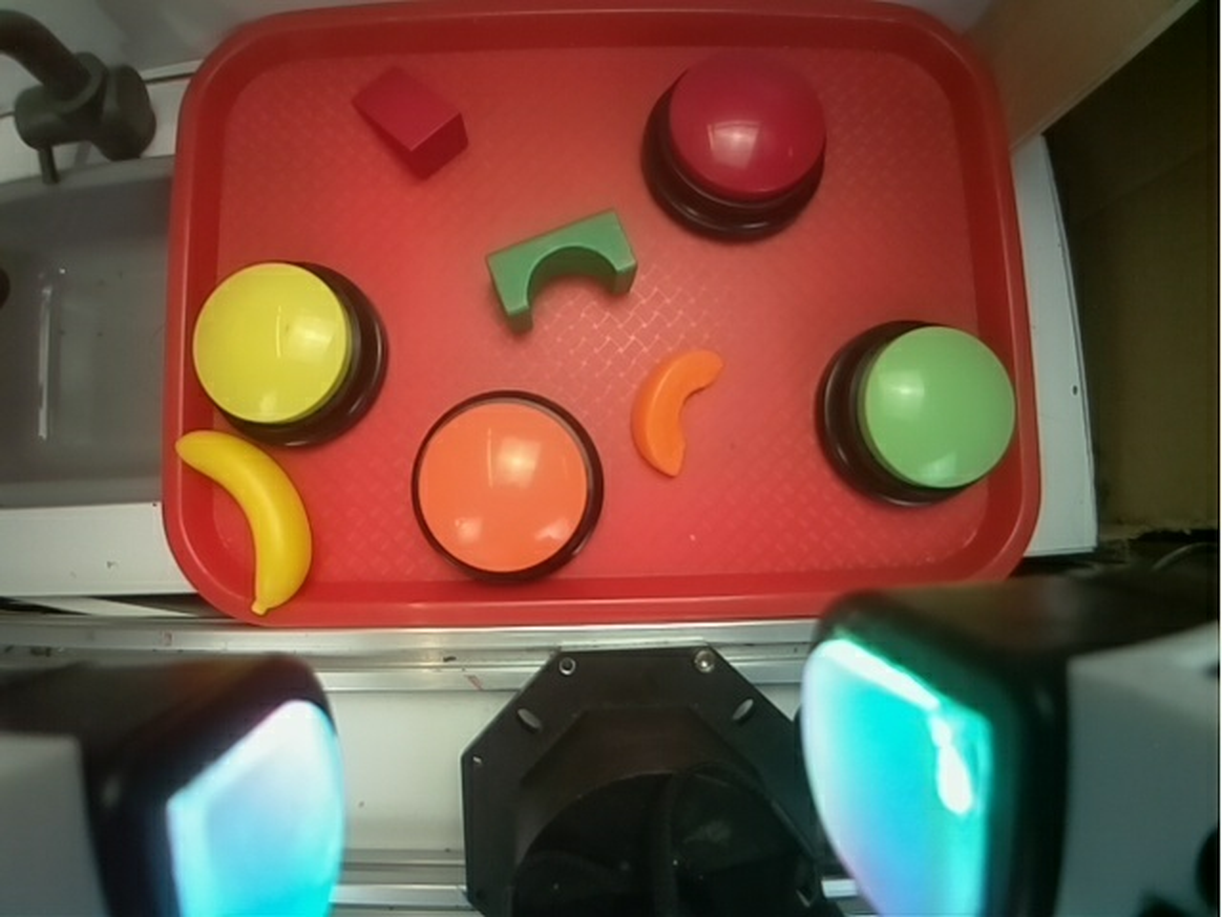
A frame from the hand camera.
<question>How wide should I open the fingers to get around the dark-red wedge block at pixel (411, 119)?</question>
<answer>about 3.4 centimeters</answer>
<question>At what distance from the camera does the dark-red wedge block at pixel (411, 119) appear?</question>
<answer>about 30.9 centimeters</answer>
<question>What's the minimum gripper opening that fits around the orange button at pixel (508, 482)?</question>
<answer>about 8.3 centimeters</answer>
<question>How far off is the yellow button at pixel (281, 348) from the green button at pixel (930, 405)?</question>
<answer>about 29.4 centimeters</answer>
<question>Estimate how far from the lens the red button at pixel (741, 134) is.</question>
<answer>about 28.4 centimeters</answer>
